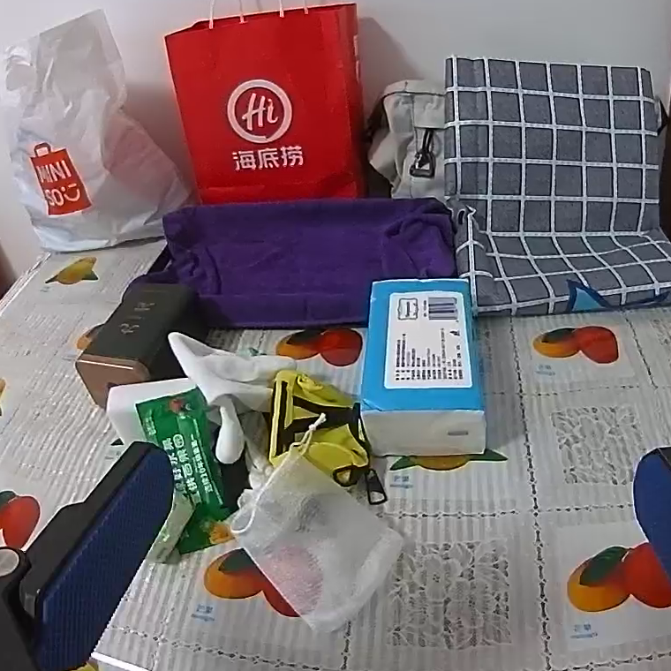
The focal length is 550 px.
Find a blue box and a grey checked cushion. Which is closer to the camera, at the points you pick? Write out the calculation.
Blue box: pixel (419, 391), depth ≈ 38.8 cm
Grey checked cushion: pixel (552, 147), depth ≈ 61.2 cm
Compare the depths: 38.8 < 61.2
Closer: blue box
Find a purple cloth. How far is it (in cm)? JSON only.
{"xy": [258, 263], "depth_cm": 63.6}
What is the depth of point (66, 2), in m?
0.642
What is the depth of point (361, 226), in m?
0.689
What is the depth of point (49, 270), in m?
0.659
